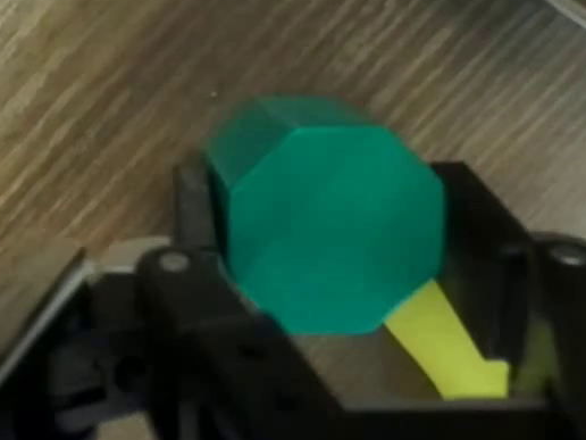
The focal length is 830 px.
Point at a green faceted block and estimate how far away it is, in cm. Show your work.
Position in the image: (331, 198)
Edge pixels: (223, 216), (443, 216)
Size in pixels = 443 − 223 = 220 px
Real size ≈ 4.0 cm
Distance = focal length × real size ÷ size in pixels = 830 × 4.0 ÷ 220 = 15.1 cm
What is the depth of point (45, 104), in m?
0.186
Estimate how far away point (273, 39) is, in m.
0.186
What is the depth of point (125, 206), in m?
0.192
